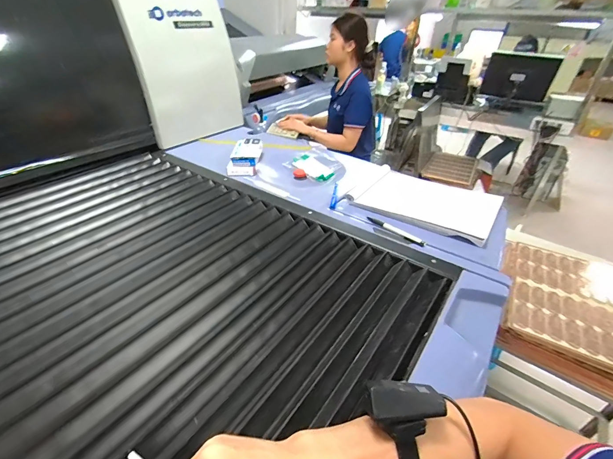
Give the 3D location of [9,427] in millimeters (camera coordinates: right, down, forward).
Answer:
(-340, 227, 335)

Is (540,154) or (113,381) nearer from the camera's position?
(113,381)

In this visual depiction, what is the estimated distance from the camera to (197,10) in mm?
979

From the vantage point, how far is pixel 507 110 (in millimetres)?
2448

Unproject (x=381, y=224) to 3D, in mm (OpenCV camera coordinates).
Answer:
(157, -9, 680)

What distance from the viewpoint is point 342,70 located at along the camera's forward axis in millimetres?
1593

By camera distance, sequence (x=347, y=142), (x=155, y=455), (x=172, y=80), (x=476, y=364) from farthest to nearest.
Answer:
(x=347, y=142)
(x=172, y=80)
(x=476, y=364)
(x=155, y=455)

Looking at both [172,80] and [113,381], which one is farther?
[172,80]

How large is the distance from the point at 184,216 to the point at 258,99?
1699 mm

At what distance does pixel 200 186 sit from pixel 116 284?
35.3cm

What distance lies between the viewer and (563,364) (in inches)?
25.73

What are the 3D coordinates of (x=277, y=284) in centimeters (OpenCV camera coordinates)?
(-5.3, 10.0, 55.5)

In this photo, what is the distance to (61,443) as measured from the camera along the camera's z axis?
0.337 meters

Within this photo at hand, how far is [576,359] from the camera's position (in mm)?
638

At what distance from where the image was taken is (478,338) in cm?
53.6

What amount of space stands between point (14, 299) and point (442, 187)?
0.919 meters

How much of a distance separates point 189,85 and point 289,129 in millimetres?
724

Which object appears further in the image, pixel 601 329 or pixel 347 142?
pixel 347 142

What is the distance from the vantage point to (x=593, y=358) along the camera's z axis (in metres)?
0.617

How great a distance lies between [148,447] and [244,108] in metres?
1.588

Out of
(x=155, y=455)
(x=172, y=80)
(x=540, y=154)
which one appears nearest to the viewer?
(x=155, y=455)

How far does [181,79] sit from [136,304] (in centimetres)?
76.9

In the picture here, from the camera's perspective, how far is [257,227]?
677mm
